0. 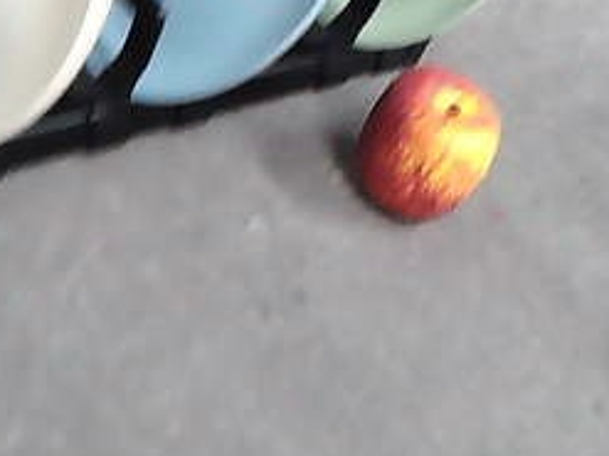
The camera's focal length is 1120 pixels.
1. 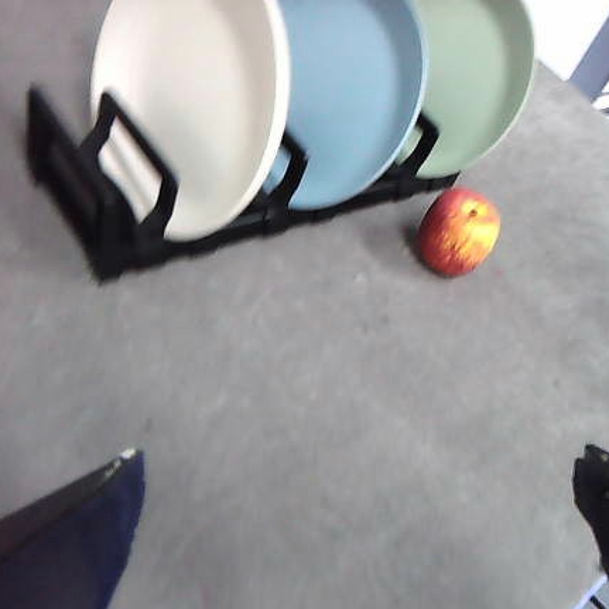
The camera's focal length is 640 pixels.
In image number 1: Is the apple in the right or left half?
right
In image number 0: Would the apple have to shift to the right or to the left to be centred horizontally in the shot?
left
